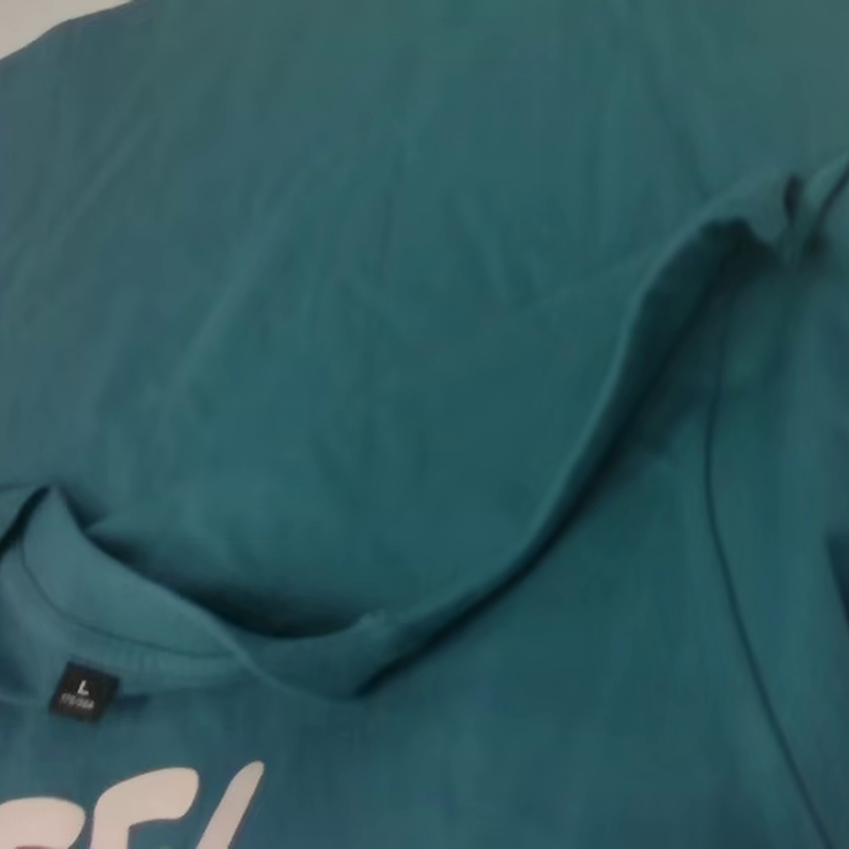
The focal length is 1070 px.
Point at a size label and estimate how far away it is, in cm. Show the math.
Location: (84, 687)
Opposite edges: (76, 718), (92, 670)
Span in the image = √((92 - 76)² + (718 - 670)²) = 51 px
Real span ≈ 1.4 cm
Distance = focal length · real span / span in the image = 1070 · 1.4 / 51 = 29.4 cm
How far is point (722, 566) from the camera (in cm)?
24.6
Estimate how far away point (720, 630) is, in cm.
23.7
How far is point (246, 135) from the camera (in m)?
0.416
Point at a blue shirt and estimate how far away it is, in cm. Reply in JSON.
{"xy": [398, 266], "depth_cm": 34.5}
